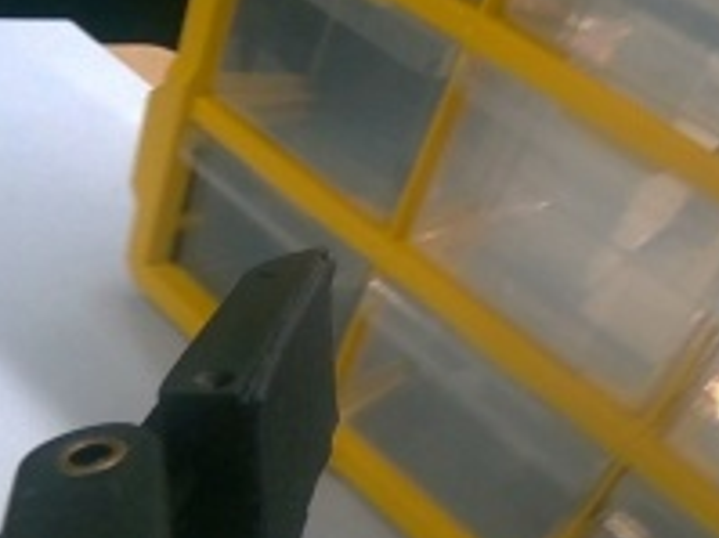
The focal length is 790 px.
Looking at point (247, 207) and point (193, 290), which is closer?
point (247, 207)

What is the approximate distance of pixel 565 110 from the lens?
0.826 ft

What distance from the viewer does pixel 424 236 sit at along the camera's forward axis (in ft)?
1.006

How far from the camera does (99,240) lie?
46.3 centimetres

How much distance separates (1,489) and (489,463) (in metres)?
0.188

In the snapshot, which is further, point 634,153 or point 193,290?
point 193,290

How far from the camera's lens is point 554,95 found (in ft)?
0.824

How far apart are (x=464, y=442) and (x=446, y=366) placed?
0.038 meters

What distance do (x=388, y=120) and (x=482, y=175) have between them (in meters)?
0.046

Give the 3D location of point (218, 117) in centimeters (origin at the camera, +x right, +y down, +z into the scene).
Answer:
(-6.1, -6.8, 36.2)

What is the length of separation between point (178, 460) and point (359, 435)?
0.949 ft

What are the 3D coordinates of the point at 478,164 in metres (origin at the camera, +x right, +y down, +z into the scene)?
(0.044, -0.038, 0.282)

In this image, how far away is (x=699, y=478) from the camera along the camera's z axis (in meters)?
0.248

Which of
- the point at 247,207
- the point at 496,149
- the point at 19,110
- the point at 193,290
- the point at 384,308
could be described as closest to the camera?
the point at 496,149

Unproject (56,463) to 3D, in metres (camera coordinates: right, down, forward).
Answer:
(-0.025, 0.016, 0.070)

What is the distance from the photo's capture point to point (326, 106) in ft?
1.068

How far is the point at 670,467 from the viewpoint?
0.252m

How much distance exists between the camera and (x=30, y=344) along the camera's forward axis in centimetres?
38.4

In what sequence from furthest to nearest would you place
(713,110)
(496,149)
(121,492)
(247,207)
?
(247,207)
(496,149)
(713,110)
(121,492)

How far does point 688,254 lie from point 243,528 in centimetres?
20.0

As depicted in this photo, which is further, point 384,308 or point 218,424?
point 384,308

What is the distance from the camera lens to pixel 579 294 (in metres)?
0.267

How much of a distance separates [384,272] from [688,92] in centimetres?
13.7
